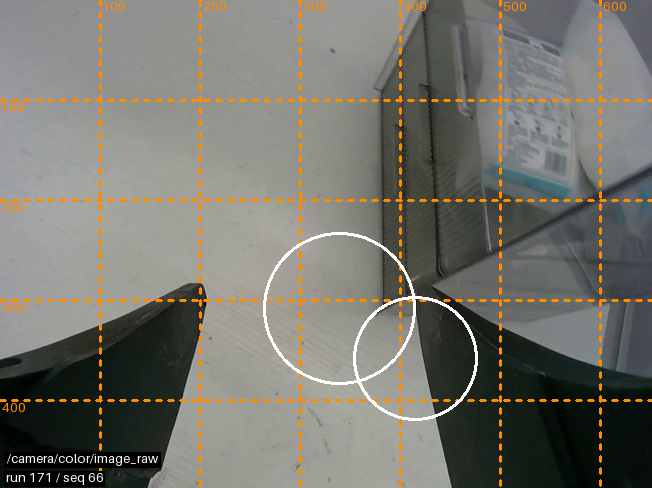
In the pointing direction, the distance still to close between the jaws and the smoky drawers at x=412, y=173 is 166 millimetres.
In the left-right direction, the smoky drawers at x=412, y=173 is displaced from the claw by 73 millimetres to the right.
